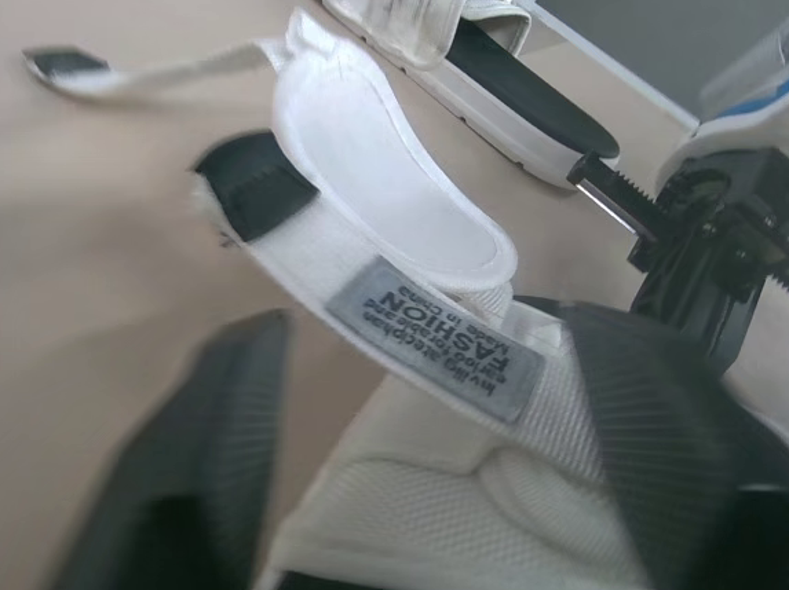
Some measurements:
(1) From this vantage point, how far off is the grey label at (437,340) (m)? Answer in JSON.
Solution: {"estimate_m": 0.091}
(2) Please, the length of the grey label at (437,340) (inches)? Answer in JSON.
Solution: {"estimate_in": 1.4}
